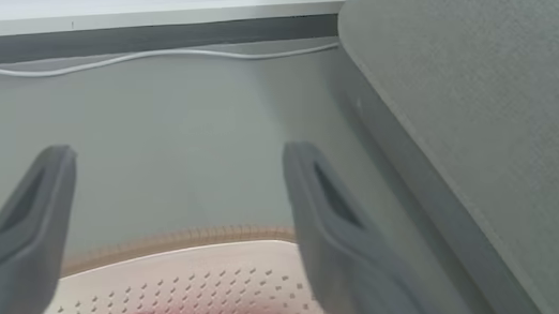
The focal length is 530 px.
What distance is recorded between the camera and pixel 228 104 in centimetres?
69.0

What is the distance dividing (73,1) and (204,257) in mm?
394

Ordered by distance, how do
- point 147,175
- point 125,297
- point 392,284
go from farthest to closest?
point 147,175
point 125,297
point 392,284

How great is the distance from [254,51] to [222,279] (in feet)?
1.43

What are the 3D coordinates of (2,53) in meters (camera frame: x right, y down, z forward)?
(-0.341, -0.129, 0.600)

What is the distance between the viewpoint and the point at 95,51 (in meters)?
0.67

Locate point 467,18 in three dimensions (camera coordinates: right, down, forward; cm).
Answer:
(16.7, -12.4, 49.1)

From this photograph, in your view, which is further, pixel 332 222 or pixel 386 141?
pixel 386 141

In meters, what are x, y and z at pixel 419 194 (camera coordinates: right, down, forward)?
(0.152, 0.040, 0.614)

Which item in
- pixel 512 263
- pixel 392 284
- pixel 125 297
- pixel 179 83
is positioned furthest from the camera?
pixel 179 83

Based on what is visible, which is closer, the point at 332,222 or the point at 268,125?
the point at 332,222

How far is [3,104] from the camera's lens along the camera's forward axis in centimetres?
57.7

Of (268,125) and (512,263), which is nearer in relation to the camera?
(512,263)

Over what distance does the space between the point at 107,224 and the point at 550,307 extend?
403 millimetres

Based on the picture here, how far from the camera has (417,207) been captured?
670 mm

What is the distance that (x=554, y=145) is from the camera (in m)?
0.44

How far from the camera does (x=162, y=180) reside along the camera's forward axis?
0.58 metres

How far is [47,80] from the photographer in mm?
621

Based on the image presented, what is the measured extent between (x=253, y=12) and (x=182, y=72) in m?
0.14

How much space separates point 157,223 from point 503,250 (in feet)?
1.06

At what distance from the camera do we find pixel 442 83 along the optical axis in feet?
1.73

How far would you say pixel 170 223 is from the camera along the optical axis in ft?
1.80

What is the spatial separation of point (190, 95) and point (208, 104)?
27 mm
